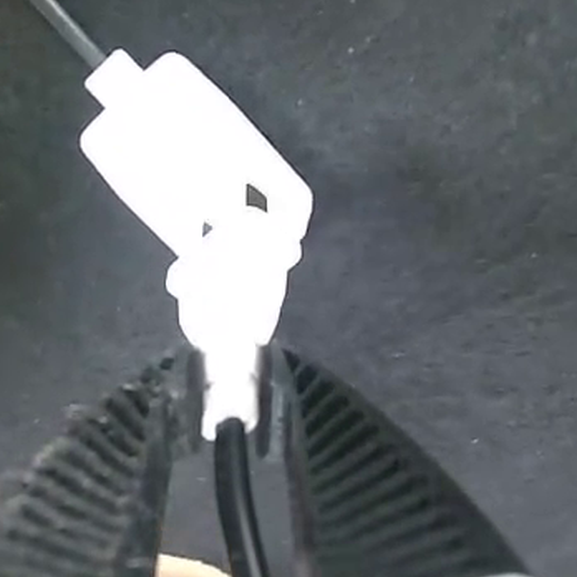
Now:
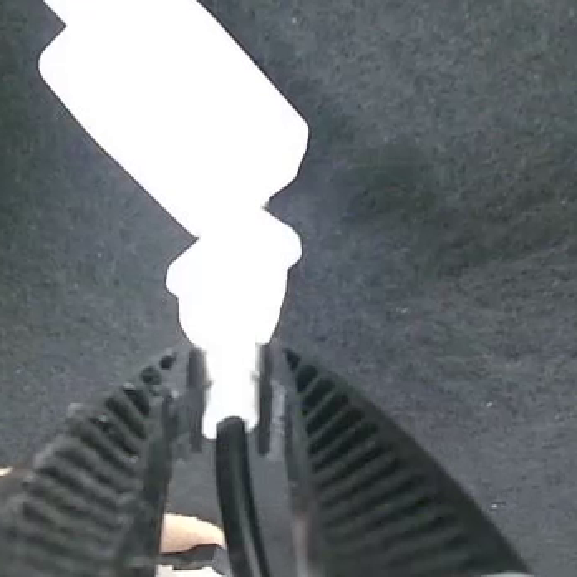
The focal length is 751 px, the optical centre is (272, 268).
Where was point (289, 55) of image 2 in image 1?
[296, 131]
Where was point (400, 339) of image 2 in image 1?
[394, 381]
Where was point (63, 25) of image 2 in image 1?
[102, 108]
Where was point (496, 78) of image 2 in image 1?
[473, 150]
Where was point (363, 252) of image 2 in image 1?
[360, 302]
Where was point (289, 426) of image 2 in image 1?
on the gripper
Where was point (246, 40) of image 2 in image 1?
[259, 119]
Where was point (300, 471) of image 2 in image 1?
on the gripper
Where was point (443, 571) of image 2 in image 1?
on the gripper
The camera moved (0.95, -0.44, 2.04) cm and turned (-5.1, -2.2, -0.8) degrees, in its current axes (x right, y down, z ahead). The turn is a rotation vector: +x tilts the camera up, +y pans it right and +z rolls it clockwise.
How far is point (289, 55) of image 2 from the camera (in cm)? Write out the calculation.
In image 1: (296, 131)
Lens distortion: small
Corrected for the turn = (296, 131) rotated by (5.1, 2.2, 0.8) degrees = (328, 61)
Parallax in x = 328 − 289 = 39 px
Pixels from centre = 328 − 272 = 56 px
Depth = (focal length × move right − pixels from centre × move ahead) / parallax = (751 × 0.95 − 56 × 2.04) / 39 = (713.45 − 114.24) / 39 = 599.21 / 39 = 15.4 cm
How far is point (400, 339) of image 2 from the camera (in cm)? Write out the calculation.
In image 1: (394, 381)
Lens distortion: small
Corrected for the turn = (394, 381) rotated by (5.1, 2.2, 0.8) degrees = (421, 316)
Parallax in y = 316 − 339 = -23 px
Pixels from centre = 316 − 268 = 48 px
Depth = (focal length × move down − pixels from centre × move ahead) / parallax = (751 × (-0.44) − 48 × 2.04) / (-23) = (-330.44 − 97.92) / (-23) = -428.36 / (-23) = 18.6 cm
